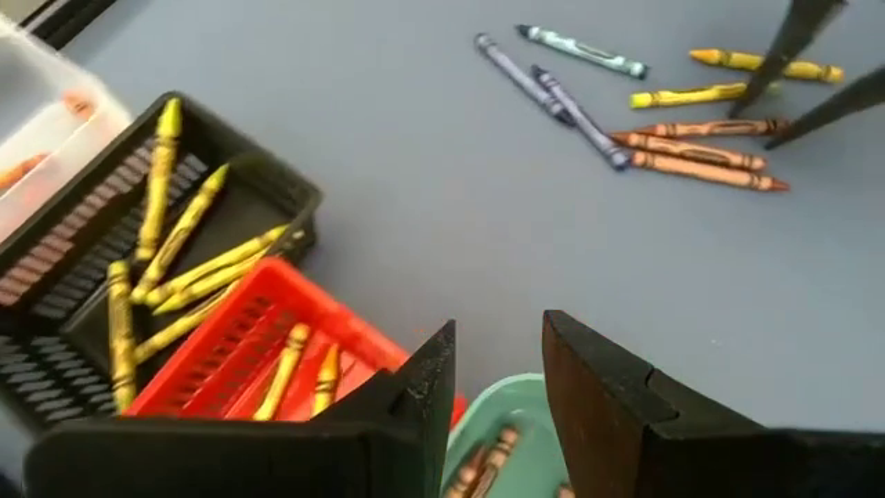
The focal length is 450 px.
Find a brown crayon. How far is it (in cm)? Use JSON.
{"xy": [708, 154], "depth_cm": 26.6}
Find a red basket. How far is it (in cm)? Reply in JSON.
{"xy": [210, 385], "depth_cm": 20.9}
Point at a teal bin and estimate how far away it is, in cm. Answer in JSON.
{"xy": [523, 389], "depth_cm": 18.6}
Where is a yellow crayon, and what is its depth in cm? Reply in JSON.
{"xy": [299, 332], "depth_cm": 23.4}
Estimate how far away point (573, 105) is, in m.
0.28
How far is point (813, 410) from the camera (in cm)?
22.3
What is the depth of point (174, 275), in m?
0.26
